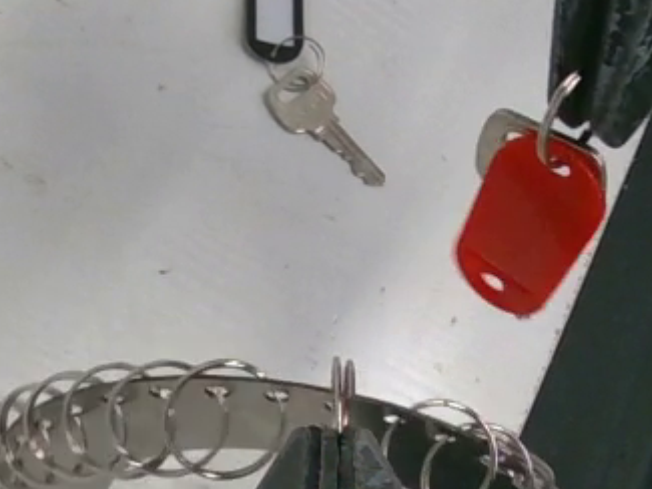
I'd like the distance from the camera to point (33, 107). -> 28.9 centimeters
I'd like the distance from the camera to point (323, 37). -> 33.4 centimeters
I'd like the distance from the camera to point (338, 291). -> 30.3 centimeters
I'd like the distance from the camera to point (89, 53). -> 30.2 centimeters
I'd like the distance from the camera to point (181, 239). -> 29.1 centimeters
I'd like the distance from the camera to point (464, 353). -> 31.0 centimeters
